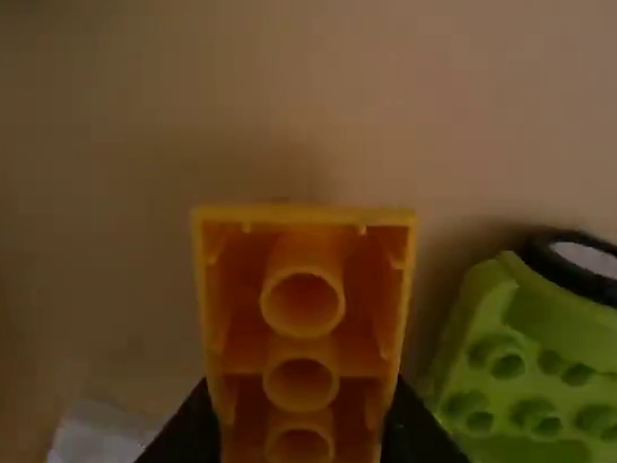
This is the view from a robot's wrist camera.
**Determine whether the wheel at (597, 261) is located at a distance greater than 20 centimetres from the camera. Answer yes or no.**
No

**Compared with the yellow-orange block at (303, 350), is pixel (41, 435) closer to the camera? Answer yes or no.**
No

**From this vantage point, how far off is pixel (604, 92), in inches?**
Roughly 3.7 inches from the viewpoint.

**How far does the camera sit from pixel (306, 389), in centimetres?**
Pixel (306, 389) sits about 7.4 centimetres away.

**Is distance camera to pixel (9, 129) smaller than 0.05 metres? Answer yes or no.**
No

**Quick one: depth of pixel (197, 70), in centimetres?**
It's 9.0 centimetres away.

